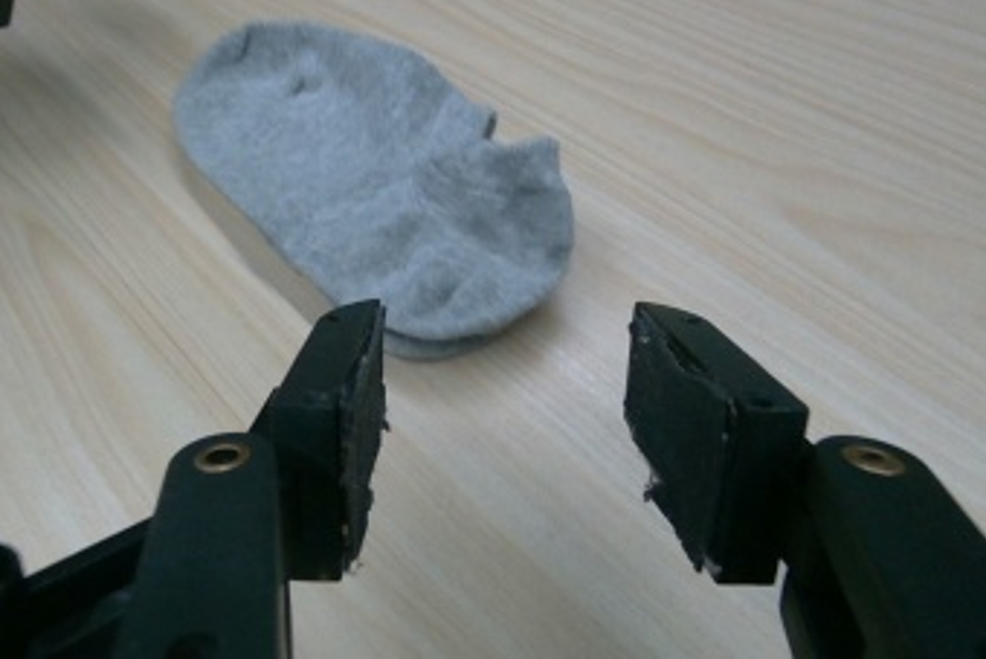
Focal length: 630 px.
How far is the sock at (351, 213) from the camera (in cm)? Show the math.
Actual size: about 9.0 cm
Edge pixels: (297, 302), (439, 73)
Size in the image = sqrt((439 - 297)^2 + (302 - 73)^2) = 269 px
Depth = focal length * actual size / size in the image = 630 * 9.0 / 269 = 21.1 cm
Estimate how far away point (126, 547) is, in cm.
6.2
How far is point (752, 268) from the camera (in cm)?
18.8
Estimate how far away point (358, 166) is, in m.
0.208
